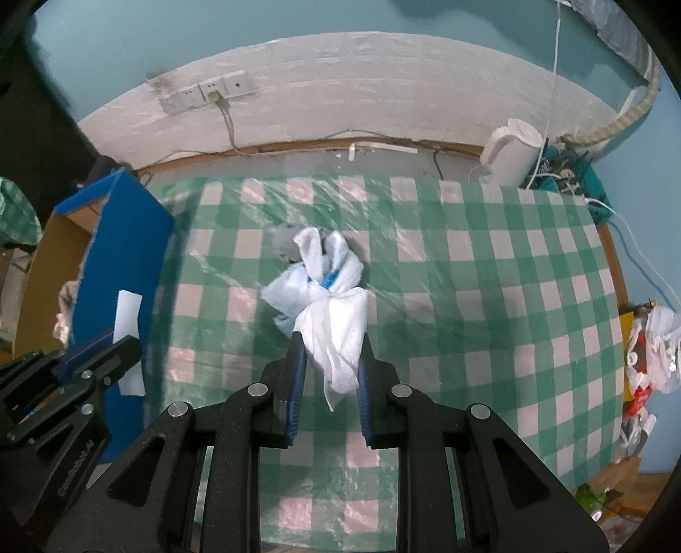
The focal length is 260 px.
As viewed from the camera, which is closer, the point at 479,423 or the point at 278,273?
the point at 479,423

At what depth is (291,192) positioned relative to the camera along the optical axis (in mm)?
291

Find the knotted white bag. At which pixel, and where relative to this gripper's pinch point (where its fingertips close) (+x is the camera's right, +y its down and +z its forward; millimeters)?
(315, 272), offset (-13, -39, 95)

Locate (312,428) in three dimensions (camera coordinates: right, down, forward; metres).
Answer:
(-0.016, 0.141, 0.213)

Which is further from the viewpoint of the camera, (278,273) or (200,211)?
(200,211)

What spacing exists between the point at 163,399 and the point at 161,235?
0.196m

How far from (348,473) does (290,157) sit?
884mm

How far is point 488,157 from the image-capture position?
0.583m

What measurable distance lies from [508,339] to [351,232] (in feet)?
0.688

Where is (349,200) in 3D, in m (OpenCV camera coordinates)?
(0.023, -0.084, 0.285)

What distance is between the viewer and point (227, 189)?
11.73 inches

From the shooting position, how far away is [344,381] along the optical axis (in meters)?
0.097

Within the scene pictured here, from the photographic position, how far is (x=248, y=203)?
292mm

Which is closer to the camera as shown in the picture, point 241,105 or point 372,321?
point 372,321

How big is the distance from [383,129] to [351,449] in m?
0.853

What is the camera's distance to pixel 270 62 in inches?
21.10

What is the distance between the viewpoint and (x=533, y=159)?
0.516 m

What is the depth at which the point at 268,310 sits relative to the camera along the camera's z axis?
10.10 inches
